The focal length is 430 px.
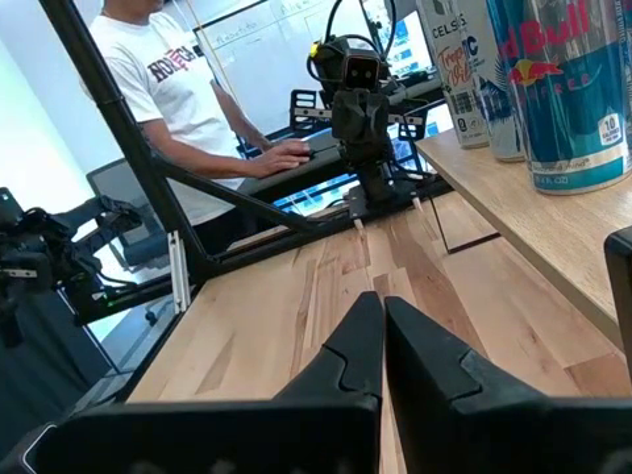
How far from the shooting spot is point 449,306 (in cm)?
42.9

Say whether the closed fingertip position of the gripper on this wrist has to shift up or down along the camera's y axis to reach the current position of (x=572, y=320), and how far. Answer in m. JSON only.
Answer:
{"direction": "down", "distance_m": 0.051}

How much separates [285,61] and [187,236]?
296.8 cm

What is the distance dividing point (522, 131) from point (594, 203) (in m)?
0.052

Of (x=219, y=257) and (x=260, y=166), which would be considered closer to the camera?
(x=219, y=257)

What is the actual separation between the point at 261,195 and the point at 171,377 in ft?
2.415

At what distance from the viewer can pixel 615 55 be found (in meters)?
0.181

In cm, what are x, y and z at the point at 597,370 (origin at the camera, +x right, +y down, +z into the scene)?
(19.7, 9.4, 28.3)

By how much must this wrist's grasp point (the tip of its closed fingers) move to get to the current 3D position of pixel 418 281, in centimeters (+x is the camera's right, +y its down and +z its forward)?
(10.2, 3.4, 39.2)

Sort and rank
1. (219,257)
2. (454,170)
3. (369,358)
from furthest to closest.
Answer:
1. (219,257)
2. (454,170)
3. (369,358)

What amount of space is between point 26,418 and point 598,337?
2.917 metres

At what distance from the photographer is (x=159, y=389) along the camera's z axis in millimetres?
515

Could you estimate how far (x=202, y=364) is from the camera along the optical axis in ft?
1.739

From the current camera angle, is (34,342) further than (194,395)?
Yes

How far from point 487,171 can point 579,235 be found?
12.8 cm

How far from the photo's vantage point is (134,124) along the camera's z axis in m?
0.728

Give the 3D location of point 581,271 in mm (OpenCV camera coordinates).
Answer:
(98, 13, 150)

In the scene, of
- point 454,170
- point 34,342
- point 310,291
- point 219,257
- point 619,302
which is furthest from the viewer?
point 34,342

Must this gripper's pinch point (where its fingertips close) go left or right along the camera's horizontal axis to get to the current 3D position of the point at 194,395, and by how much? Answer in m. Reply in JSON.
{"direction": "left", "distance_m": 0.150}

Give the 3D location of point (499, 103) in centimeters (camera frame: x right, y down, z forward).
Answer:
(11.8, -8.6, 26.6)

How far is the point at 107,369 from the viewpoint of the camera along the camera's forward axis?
3.053 meters

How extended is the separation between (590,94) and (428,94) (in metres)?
0.960

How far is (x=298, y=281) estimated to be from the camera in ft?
2.112

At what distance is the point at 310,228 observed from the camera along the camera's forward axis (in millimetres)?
781

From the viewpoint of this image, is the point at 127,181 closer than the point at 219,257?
No

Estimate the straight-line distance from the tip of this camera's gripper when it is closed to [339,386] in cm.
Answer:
4.9

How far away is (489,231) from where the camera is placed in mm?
540
